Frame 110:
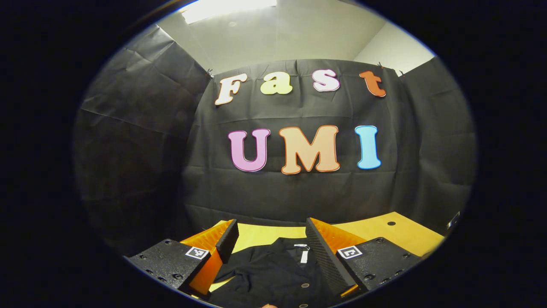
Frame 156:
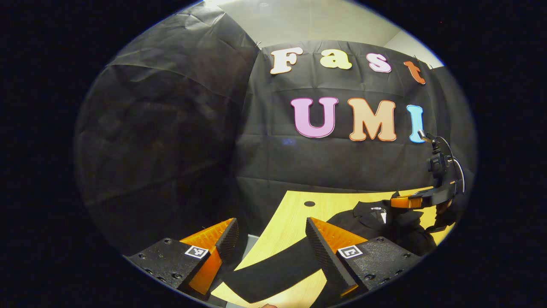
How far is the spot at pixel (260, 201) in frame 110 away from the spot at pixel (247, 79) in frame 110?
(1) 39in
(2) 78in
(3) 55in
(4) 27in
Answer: (1)
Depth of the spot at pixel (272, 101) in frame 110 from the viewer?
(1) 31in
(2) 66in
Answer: (1)
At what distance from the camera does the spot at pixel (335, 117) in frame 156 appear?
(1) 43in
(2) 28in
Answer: (2)
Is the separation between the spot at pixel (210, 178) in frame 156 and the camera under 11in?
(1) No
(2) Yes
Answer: (1)
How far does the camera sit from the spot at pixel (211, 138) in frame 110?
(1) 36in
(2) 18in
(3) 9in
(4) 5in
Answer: (1)
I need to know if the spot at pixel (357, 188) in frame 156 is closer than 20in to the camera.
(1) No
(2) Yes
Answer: (1)
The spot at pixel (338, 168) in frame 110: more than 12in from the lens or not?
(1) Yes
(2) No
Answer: (1)
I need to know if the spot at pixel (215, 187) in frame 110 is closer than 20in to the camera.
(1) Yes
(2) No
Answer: (2)
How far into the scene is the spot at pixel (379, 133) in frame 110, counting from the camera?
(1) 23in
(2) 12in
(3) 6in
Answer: (1)
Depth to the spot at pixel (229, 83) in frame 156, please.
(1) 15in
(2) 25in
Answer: (2)
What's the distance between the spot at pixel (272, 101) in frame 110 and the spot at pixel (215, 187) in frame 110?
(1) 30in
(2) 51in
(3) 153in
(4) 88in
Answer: (1)
